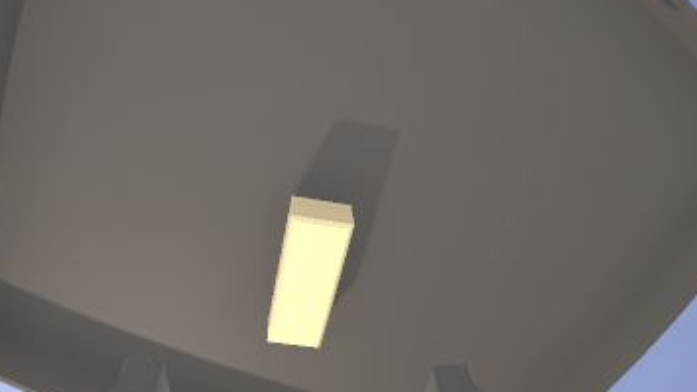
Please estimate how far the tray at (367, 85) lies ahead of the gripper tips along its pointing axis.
7.1 cm
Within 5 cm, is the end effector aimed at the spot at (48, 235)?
no
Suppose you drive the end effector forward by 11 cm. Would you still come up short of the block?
no
